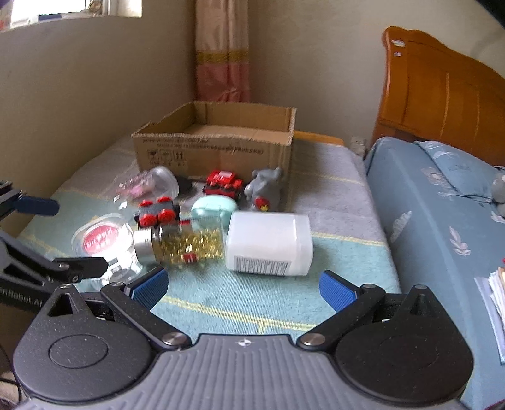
Would the white plastic bottle be too wide for fingers opened to 40 millimeters? Reply YES or NO. Answer: YES
What should the robot do to move the cardboard box at (200, 138) to where the white plastic bottle at (264, 242) is? Give the distances along the camera's left/right, up/down and forward/back. Answer: right 80 millimeters, down 135 millimeters, back 96 millimeters
